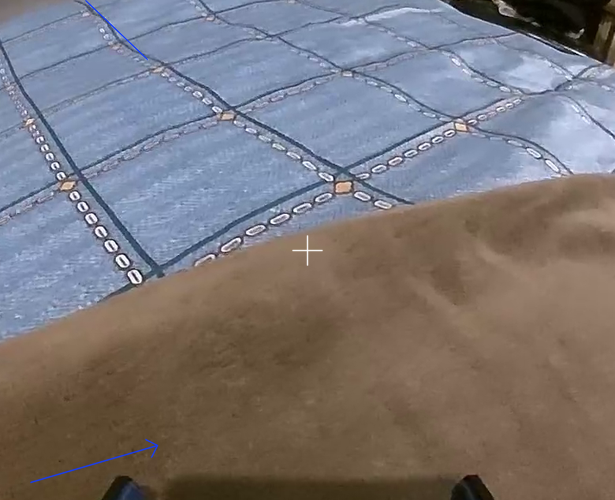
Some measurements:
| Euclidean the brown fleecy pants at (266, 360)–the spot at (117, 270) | 12 cm. |
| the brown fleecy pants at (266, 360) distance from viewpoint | 15 cm. |
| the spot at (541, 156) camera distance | 31 cm. |
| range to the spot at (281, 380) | 15 cm. |
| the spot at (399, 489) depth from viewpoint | 13 cm. |
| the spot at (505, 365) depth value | 16 cm. |
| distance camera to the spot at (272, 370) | 15 cm. |
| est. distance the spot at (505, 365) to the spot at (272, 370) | 8 cm. |
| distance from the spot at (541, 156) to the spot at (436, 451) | 26 cm. |
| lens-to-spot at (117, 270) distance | 24 cm. |
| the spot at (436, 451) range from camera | 14 cm. |
